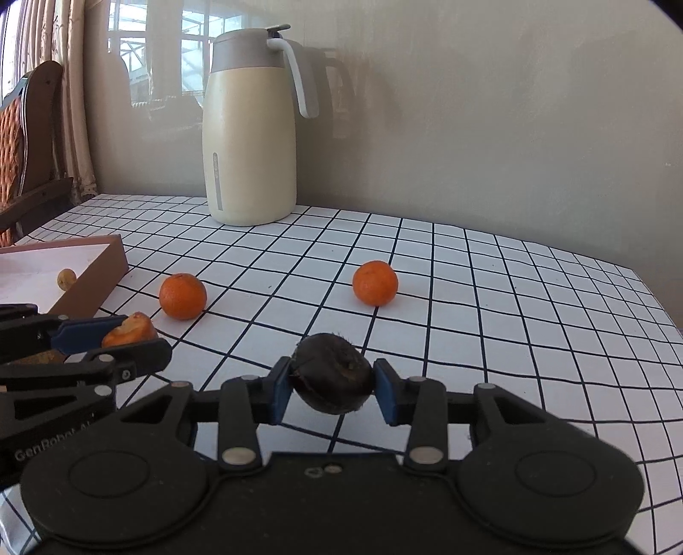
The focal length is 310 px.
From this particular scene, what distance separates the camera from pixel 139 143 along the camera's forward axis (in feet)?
1.813

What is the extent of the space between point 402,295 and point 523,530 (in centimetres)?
26.7

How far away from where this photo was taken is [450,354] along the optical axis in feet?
0.759

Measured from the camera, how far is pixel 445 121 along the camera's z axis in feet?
1.286

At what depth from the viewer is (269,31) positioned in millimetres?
298

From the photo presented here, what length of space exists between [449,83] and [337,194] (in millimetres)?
251

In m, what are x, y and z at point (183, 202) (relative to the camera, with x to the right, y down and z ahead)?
(-0.269, -0.159, 0.513)

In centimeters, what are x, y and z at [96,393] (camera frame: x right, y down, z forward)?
(-8.4, 3.7, 8.6)

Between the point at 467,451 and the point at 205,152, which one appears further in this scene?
the point at 205,152

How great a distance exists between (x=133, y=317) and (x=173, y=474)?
142 millimetres

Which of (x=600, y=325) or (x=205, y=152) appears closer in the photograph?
(x=600, y=325)

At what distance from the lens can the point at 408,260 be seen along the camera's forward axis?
0.351 metres

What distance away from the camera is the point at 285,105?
35.9 centimetres

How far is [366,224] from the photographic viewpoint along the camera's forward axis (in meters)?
0.432

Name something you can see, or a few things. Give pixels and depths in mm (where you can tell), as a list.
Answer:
- dark brown round fruit [333,380]: 124 mm
- shallow brown box [96,273]: 255 mm
- small tan fruit [66,278]: 266 mm
- wooden chair [26,141]

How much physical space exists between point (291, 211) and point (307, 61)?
0.714 ft

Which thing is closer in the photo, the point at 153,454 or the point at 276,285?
the point at 153,454

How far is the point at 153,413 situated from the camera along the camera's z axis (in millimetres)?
74
